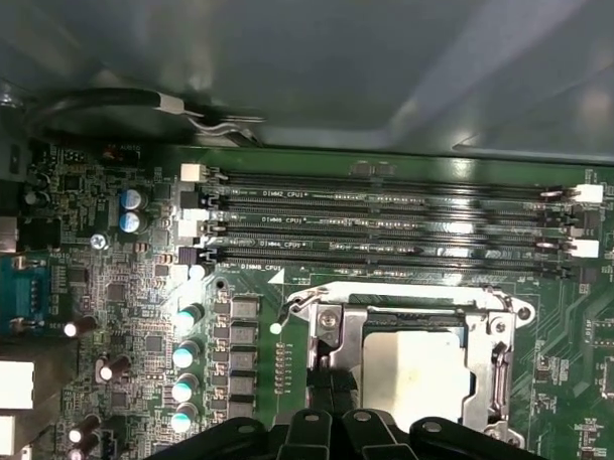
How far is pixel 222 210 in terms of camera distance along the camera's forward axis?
0.160 metres

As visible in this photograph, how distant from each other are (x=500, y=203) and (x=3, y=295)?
0.201 meters

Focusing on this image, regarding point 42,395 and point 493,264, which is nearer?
point 42,395

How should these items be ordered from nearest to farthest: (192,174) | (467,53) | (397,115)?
1. (467,53)
2. (397,115)
3. (192,174)

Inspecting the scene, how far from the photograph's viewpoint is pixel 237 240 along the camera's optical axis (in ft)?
0.535

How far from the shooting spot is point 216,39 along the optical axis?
83mm

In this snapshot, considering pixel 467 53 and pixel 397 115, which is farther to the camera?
pixel 397 115

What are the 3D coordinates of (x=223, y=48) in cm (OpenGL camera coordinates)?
(-1.8, 4.0, -8.7)

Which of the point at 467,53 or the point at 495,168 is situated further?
the point at 495,168

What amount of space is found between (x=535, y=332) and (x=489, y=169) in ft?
0.238

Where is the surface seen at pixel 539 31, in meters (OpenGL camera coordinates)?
(0.040, 0.034, -0.068)

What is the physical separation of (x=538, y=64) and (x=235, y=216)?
115mm

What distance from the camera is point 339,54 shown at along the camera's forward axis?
8.7 centimetres

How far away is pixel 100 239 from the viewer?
16.2 cm

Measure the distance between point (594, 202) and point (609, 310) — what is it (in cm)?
5.3

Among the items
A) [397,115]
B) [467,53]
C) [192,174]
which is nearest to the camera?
[467,53]

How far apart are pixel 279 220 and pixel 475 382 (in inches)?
4.10

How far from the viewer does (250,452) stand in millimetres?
103

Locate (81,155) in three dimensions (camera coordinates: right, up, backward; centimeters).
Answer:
(-9.3, 3.1, -16.4)

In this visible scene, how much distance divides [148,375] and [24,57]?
12.6cm

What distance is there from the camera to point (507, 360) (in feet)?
0.530

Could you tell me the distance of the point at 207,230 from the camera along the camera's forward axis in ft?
0.497

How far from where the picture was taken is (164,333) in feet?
0.544
